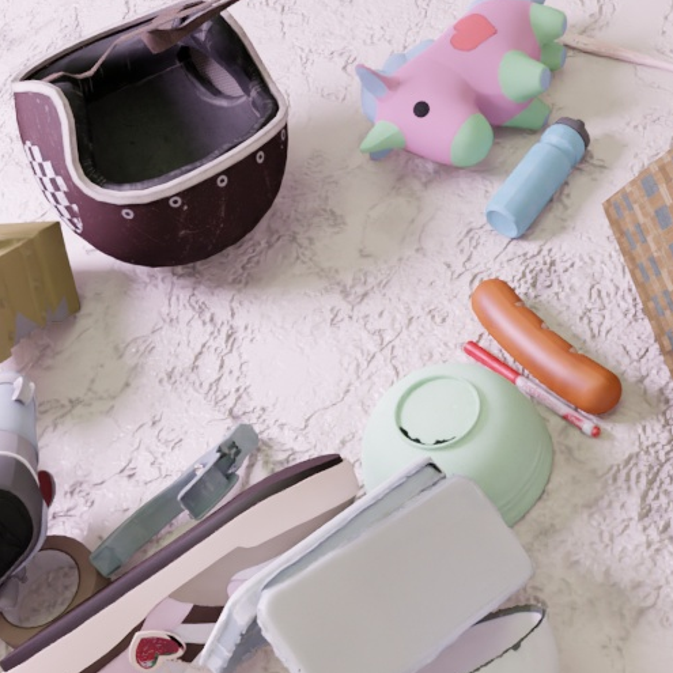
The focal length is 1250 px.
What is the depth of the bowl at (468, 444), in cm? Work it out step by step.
Edges: (369, 416), (554, 461)
Real size ≈ 14.4 cm
Size in pixels = √((554 - 369)² + (461 - 416)²) = 190 px
Depth = focal length · real size / size in pixels = 1250 · 14.4 / 190 = 94.7 cm
